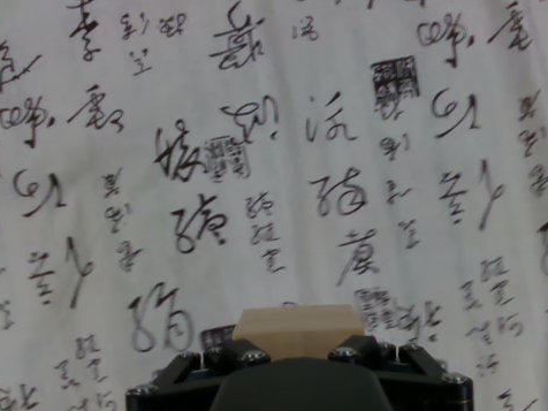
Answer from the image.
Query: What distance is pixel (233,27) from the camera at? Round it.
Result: 36cm.
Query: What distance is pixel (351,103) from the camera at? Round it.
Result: 36cm.
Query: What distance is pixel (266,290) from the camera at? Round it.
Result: 37cm.
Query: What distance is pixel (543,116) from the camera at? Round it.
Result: 36cm.
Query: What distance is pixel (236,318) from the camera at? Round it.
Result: 37cm.
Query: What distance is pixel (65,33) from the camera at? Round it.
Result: 37cm.
